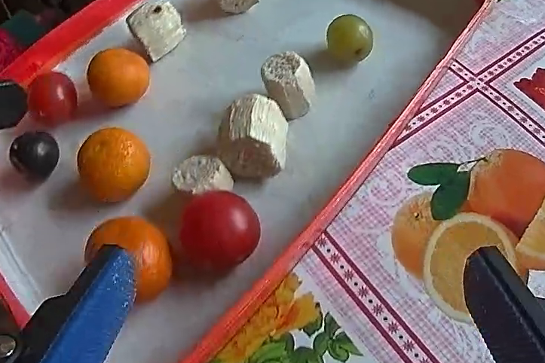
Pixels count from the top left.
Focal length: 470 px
Estimate the real-world distance between the pale cob-like stub seen at [286, 75] and the red-rimmed white tray seen at [420, 0]. Use cm. 12 centimetres.
What's the depth of the red-rimmed white tray seen at [420, 0] in this frame? Use cm. 29 centimetres.
